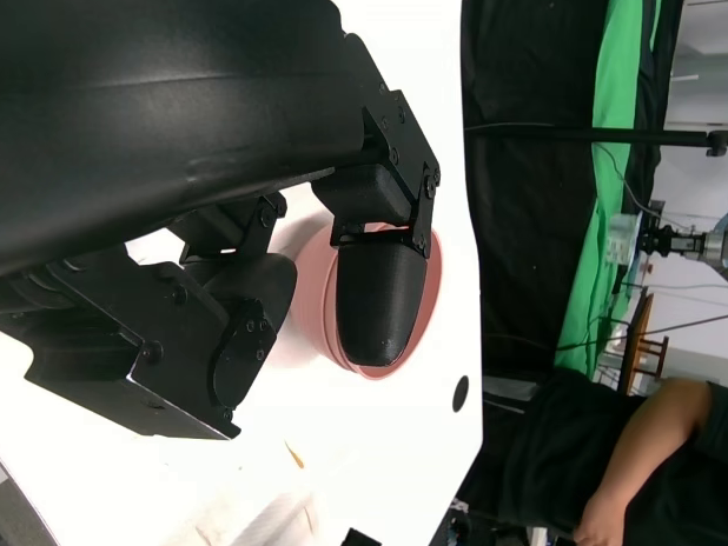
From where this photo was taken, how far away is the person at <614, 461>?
Close to 85.5 cm.
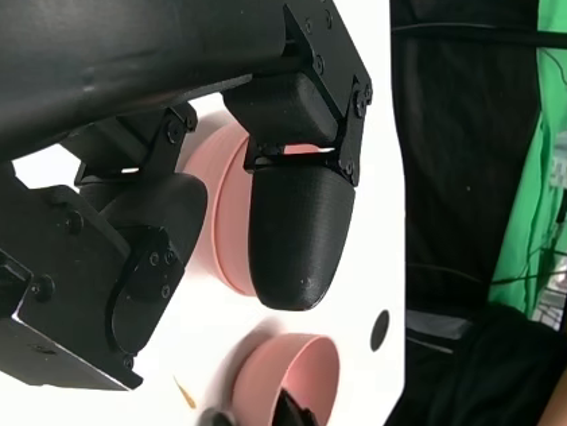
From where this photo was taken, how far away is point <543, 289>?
Close to 129.8 cm.
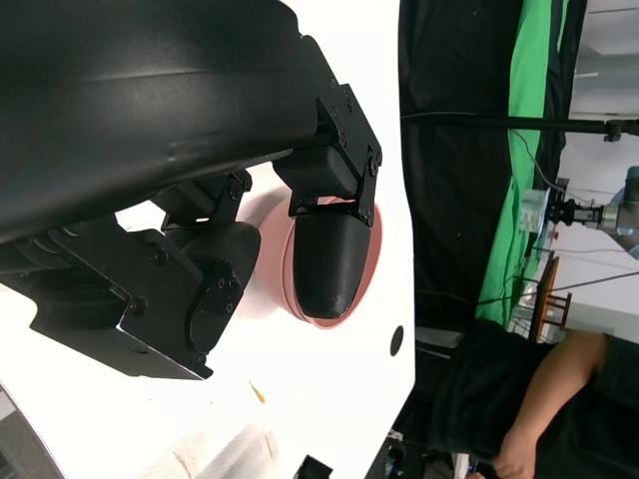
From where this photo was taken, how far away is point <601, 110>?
Close to 163.1 cm.
